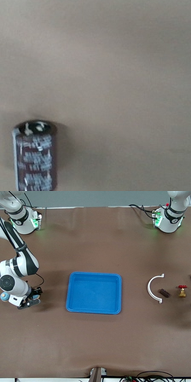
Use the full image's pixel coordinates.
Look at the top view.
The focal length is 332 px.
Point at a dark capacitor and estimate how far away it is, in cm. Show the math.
Pixel: (35, 159)
Edges: (14, 159), (56, 159)
Size in pixels = 56 - 14 = 42 px
Physical size: about 2.9 cm
Depth = focal length * physical size / size in pixels = 332 * 2.9 / 42 = 22.9 cm
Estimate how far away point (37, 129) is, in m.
0.227
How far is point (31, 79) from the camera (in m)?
0.232
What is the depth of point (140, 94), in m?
0.223
